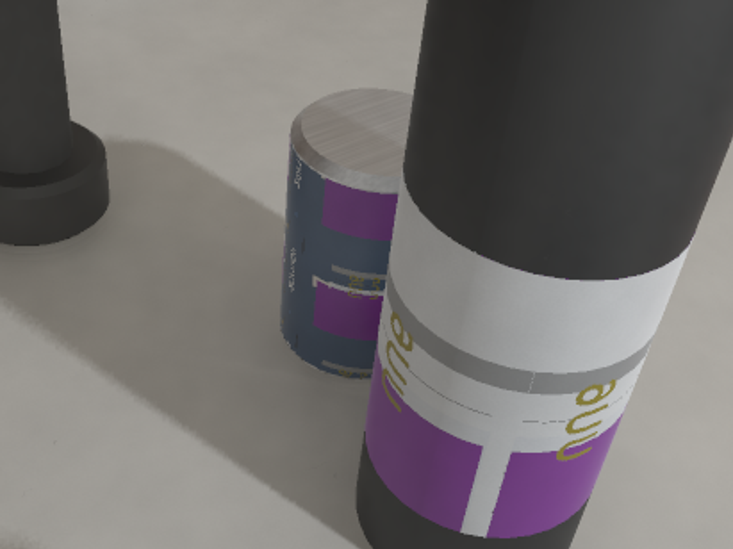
Query: The spot at 371,106 is how far from the spot at 75,193 in m?
Result: 0.161 m
Query: The spot at 291,335 is how far from the spot at 255,451 in m?
Result: 0.059 m
Query: The spot at 364,262 is how far from the spot at 289,200 in m?
Result: 0.042 m
Query: What margin of depth does the spot at 75,193 have over the spot at 255,451 in m?
Result: 0.075 m
